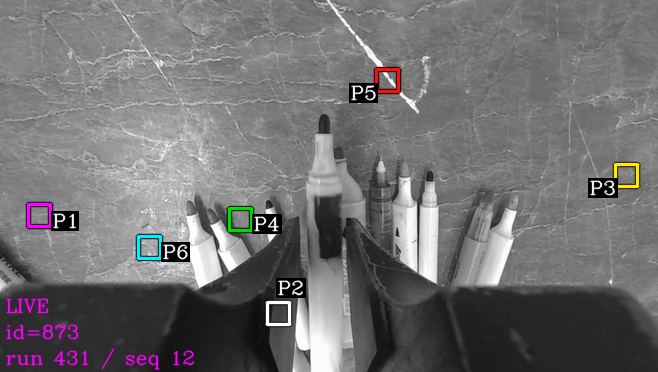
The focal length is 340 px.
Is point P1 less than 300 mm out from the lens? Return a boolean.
True

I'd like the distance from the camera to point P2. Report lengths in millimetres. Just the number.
80

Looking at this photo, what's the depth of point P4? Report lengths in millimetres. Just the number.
164

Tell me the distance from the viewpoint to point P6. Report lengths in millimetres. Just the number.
165

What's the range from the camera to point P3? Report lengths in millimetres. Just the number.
171

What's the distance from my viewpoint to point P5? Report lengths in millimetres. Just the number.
152

